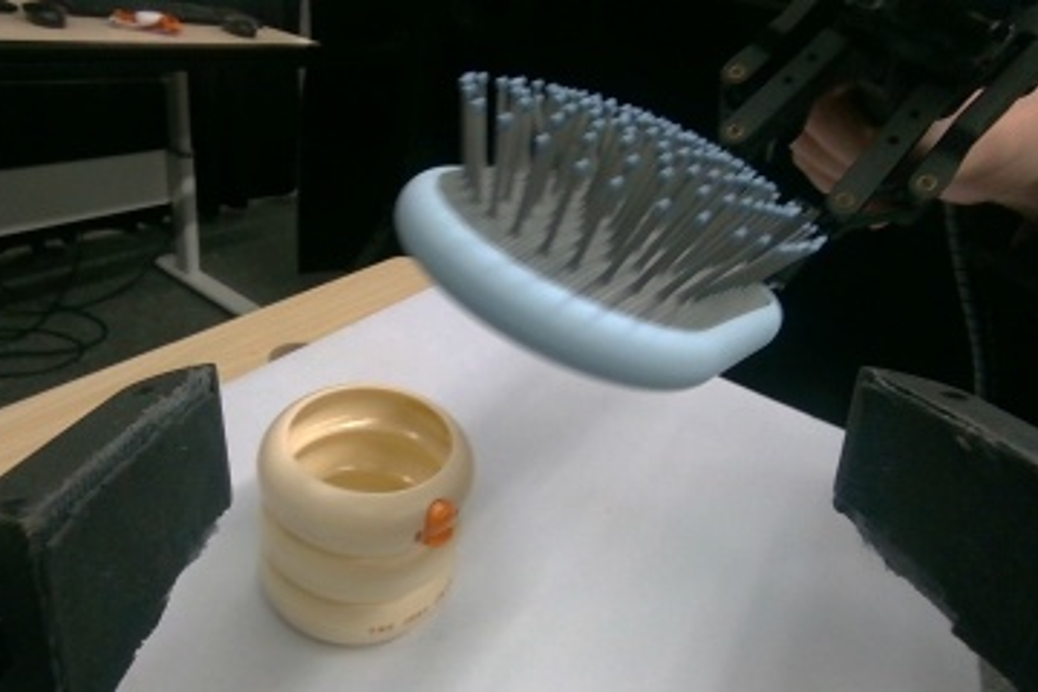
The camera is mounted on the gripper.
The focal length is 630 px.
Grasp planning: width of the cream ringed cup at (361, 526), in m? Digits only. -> 0.092
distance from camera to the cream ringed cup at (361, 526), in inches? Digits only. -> 10.3
